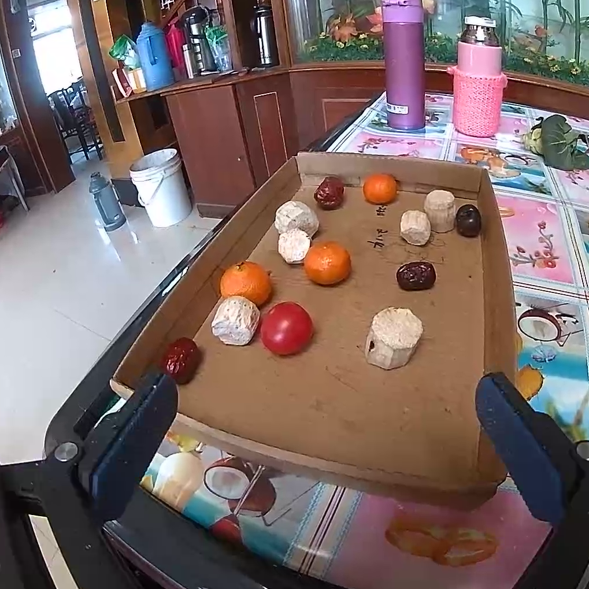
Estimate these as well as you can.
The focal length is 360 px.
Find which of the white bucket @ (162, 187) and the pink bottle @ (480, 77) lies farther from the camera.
the white bucket
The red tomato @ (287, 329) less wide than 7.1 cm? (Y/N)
Y
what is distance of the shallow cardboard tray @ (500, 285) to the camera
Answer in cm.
roughly 21.3 cm
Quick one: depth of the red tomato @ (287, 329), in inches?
roughly 8.1 in
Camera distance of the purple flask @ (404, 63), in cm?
roughly 46.1 cm
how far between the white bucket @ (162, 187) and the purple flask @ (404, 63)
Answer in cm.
roughly 161.2 cm
